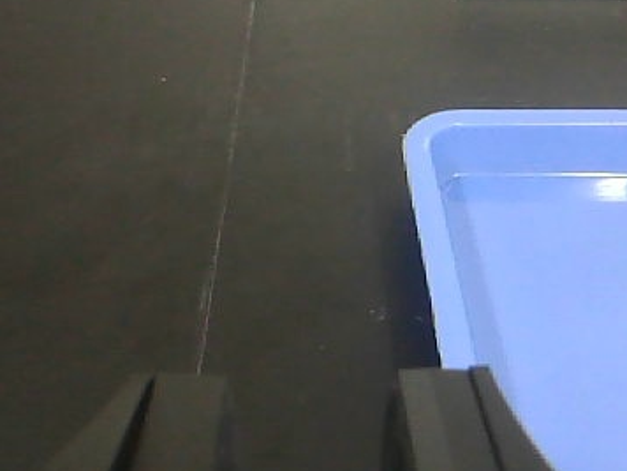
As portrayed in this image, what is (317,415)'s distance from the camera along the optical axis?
1.224 feet

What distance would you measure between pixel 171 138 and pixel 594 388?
10.71 inches

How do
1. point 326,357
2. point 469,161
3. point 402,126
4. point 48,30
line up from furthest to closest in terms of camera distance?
point 48,30
point 402,126
point 469,161
point 326,357

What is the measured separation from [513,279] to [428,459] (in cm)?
34.7

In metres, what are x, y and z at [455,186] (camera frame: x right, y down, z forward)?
(0.078, -0.027, 0.482)

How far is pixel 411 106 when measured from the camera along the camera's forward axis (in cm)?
54.4

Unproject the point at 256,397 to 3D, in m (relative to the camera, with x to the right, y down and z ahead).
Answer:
(-0.025, 0.070, 0.378)

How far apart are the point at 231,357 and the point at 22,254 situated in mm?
125

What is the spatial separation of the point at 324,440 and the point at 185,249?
131 millimetres

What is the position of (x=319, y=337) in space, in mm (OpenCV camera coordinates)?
(3, 47, 403)

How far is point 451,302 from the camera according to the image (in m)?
0.379

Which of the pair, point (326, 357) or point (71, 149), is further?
point (71, 149)

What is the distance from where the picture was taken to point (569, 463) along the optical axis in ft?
1.171

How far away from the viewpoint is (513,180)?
0.487m

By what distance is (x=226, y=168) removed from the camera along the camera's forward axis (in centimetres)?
49.3

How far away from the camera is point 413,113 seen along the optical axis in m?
0.537

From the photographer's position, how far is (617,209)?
0.471 meters

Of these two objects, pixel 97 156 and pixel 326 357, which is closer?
pixel 326 357

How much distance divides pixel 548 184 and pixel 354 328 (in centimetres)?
15.4

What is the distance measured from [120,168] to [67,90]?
0.088 meters

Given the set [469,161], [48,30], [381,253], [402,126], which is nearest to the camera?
[381,253]

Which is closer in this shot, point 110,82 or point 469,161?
point 469,161

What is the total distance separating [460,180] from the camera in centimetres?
48.6
